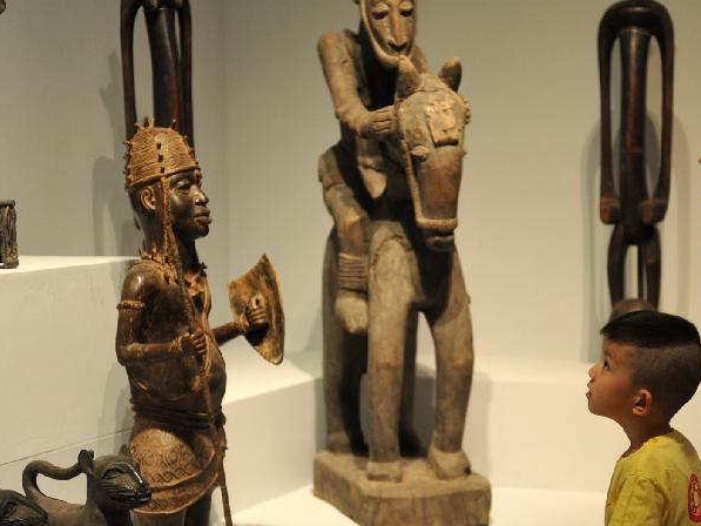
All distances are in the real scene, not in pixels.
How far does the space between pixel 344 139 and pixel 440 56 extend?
114 cm

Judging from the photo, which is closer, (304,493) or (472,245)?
(304,493)

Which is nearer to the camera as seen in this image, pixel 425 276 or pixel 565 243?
pixel 425 276

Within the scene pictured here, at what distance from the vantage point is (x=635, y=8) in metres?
4.42

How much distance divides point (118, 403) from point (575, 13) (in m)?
2.33

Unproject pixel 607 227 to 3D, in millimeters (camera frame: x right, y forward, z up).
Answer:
(932, 5167, 130)

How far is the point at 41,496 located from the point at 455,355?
140 cm

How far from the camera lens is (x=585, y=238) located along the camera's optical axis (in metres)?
5.23

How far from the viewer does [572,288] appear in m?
5.27

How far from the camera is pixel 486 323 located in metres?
5.40

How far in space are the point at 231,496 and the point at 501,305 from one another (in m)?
1.52

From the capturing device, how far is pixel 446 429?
4.18 metres

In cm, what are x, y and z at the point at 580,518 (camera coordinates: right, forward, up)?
(68, 423, -76)

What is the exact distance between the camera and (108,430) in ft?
12.4

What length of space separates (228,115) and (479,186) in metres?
1.10

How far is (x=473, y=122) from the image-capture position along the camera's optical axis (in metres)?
5.33

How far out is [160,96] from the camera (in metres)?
4.39

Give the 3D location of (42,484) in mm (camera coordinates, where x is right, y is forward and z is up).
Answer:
(-767, 3591, -552)

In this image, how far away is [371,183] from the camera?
13.6ft

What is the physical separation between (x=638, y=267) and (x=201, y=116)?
75.1 inches
